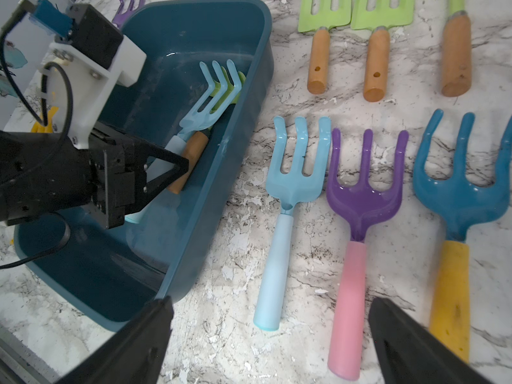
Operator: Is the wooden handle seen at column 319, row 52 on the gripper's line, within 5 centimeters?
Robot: no
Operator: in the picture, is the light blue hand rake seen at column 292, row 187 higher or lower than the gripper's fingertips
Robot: higher
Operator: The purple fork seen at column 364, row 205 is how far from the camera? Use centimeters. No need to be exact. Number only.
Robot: 21
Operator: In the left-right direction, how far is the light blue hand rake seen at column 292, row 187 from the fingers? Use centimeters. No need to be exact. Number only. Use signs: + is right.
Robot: 3
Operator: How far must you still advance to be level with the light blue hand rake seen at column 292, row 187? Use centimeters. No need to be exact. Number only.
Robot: 15
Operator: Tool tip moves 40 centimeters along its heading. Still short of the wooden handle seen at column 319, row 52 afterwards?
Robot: no
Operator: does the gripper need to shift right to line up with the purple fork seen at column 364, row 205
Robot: yes
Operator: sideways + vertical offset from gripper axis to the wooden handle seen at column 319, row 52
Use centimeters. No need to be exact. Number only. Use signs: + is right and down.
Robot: [6, -11]
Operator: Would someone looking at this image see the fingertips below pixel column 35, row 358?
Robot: no
